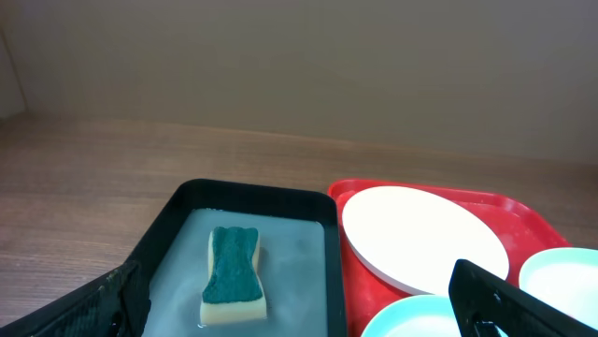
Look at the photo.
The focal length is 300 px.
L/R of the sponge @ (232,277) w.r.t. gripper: left
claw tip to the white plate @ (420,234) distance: 325 mm
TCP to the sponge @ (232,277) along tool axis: 124 mm
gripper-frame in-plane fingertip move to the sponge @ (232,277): left: 58 mm, down: 128 mm
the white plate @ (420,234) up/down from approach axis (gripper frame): down: 167 mm
